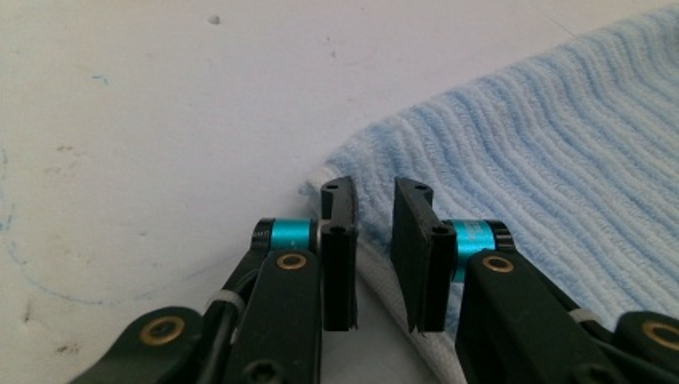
Operator: Straight-line distance, the surface at (510, 149) to the surface at (503, 53)?
A: 15.3 centimeters B: 8.0 centimeters
Robot: B: 8.0 centimeters
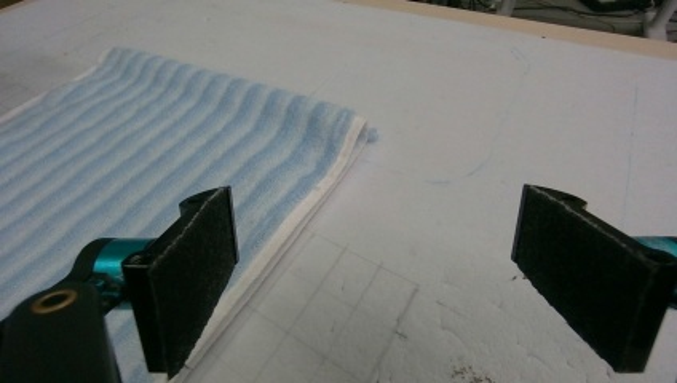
Operator: Straight-line distance, the surface at (345, 355) to the surface at (149, 318)?
A: 15.5 centimeters B: 9.6 centimeters
Robot: B: 9.6 centimeters
